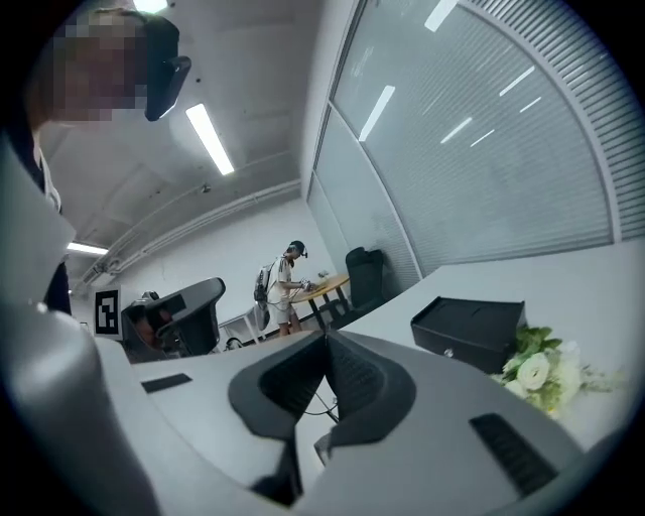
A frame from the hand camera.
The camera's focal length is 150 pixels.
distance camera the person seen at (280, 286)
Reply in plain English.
The scene depth at the person seen at (280, 286) is 1.85 m.
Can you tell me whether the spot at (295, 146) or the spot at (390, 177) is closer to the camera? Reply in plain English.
Weighing the spot at (295, 146) against the spot at (390, 177) for camera distance, the nearer is the spot at (390, 177).
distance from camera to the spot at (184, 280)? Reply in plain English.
The distance between the lens and the spot at (184, 280) is 2.80 m.
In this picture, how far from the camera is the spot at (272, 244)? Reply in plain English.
The depth of the spot at (272, 244) is 3.16 m.
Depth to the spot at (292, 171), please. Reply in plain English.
The camera sees the spot at (292, 171) at a depth of 3.25 m.
